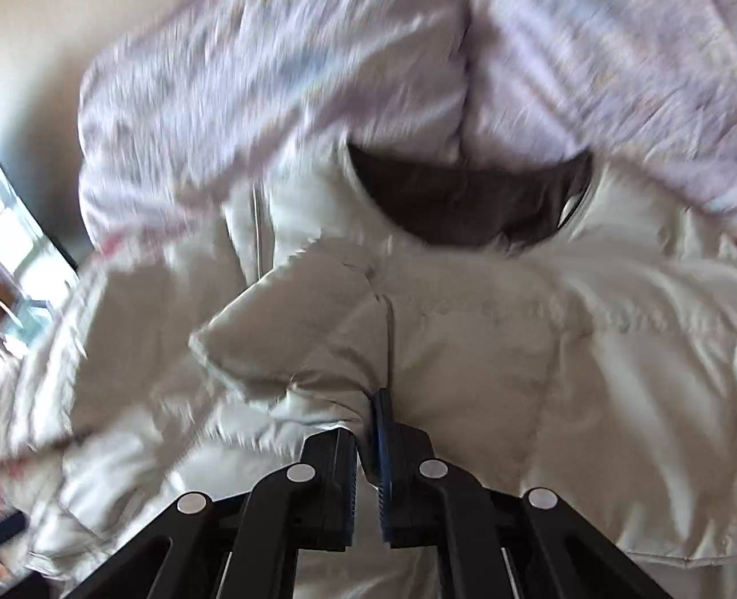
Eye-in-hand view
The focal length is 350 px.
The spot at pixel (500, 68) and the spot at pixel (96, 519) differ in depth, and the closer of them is the spot at pixel (96, 519).
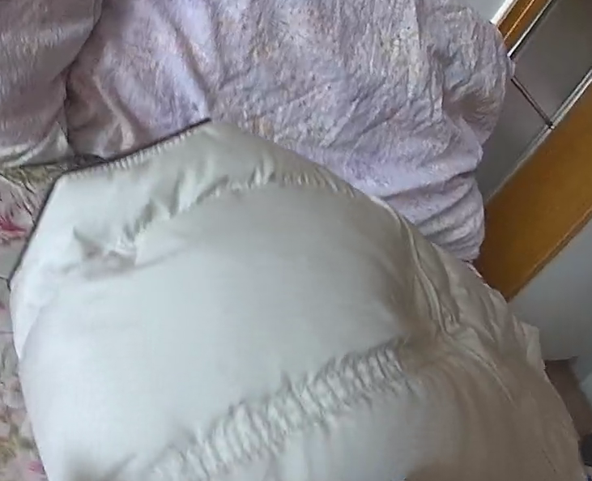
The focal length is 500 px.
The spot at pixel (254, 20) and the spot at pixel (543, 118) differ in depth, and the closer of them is the spot at pixel (254, 20).
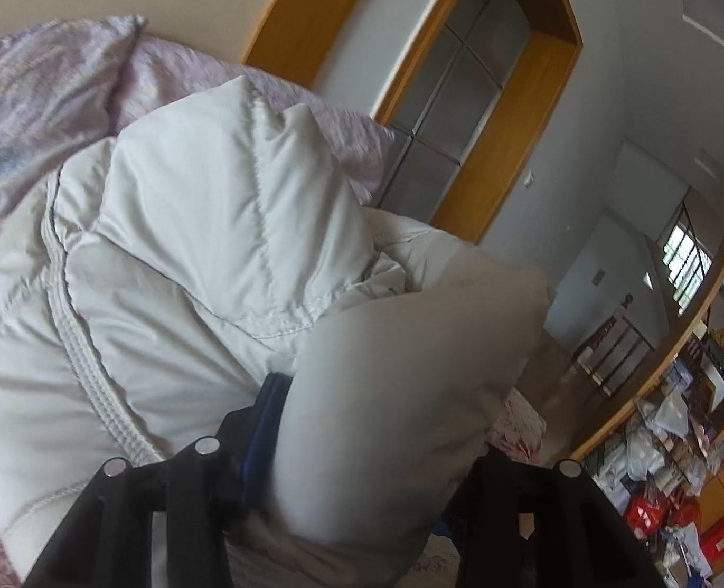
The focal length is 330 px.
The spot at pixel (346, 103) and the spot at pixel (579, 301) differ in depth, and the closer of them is the spot at pixel (346, 103).
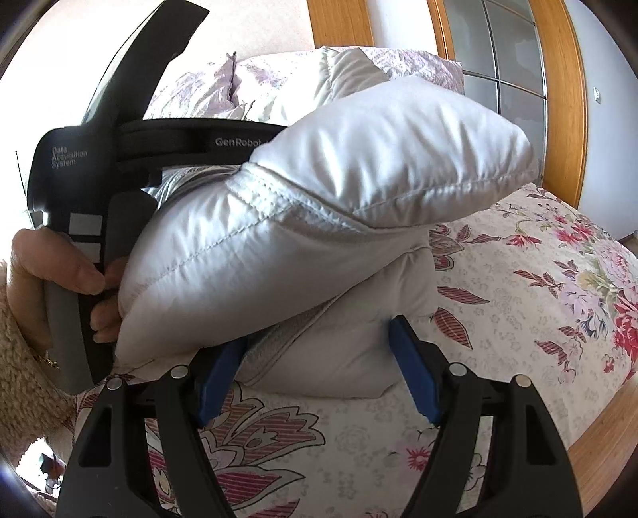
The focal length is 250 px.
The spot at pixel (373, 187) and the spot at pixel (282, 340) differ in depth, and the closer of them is the spot at pixel (373, 187).
